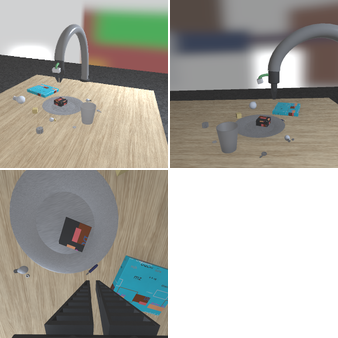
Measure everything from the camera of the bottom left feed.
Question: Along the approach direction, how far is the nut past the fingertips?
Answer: 12.8 centimeters

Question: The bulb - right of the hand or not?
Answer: no

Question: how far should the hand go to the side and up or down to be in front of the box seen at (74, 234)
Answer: left 3.4 centimeters and up 6.1 centimeters

